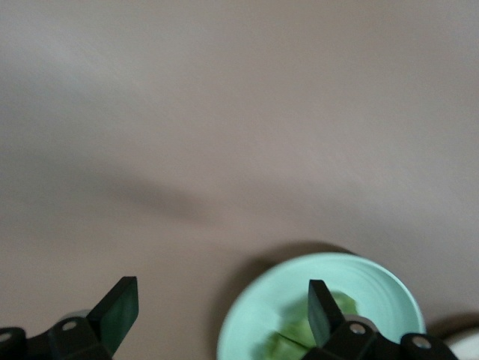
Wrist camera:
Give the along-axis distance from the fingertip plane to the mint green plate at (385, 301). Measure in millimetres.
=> That'd be 100 millimetres.
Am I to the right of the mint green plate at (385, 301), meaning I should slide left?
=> no
